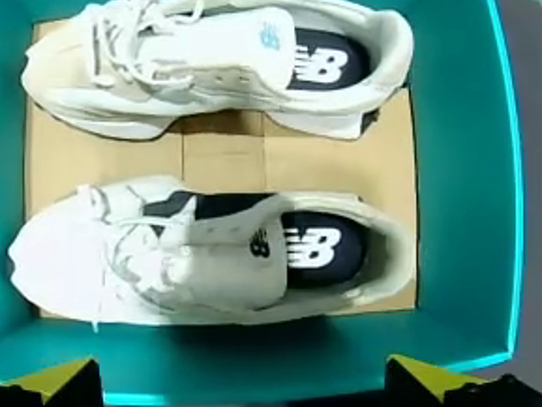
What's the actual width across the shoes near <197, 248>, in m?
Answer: It measures about 0.084 metres.
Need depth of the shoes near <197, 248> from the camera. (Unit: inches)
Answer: That's 9.3 inches.
